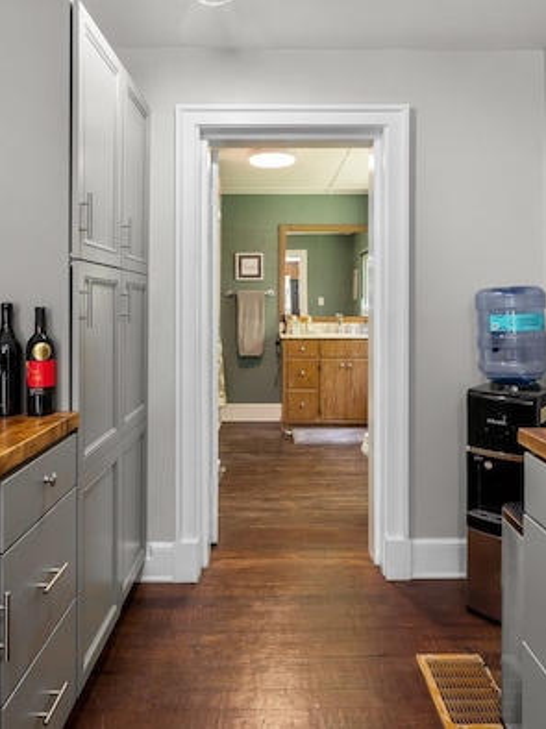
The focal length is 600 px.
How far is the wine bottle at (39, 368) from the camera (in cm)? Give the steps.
Opposite edges: (41, 306), (41, 416)
Real size ~ 31.3 cm
Size in pixels = 416 - 306 = 110 px
Distance = focal length * real size / size in pixels = 600 * 31.3 / 110 = 170.7 cm
